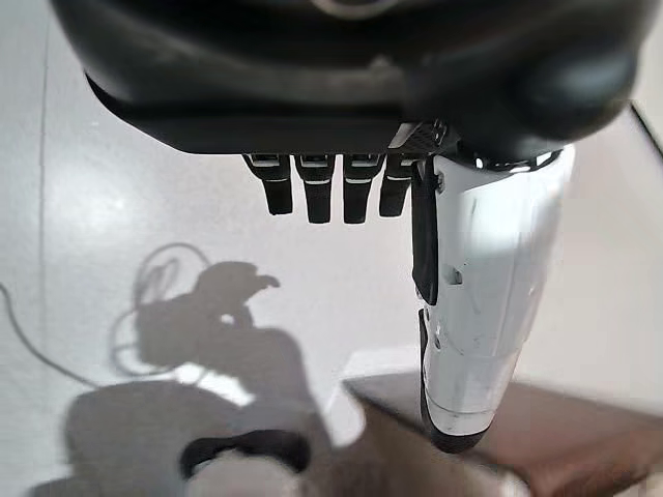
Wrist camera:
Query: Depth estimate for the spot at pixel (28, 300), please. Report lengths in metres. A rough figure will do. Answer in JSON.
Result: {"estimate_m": 0.51}
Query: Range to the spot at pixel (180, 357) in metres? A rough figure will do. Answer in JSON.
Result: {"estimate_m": 0.55}
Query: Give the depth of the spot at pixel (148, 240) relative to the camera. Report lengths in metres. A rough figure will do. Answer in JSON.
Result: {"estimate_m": 0.58}
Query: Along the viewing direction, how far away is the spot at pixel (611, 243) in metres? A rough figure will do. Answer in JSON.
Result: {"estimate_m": 0.98}
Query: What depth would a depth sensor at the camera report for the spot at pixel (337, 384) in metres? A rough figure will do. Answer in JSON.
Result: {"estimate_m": 0.61}
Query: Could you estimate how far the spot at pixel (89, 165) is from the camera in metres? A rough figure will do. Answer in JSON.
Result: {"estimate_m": 0.58}
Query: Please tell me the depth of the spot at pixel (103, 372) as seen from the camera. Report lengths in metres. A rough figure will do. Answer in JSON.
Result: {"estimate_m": 0.52}
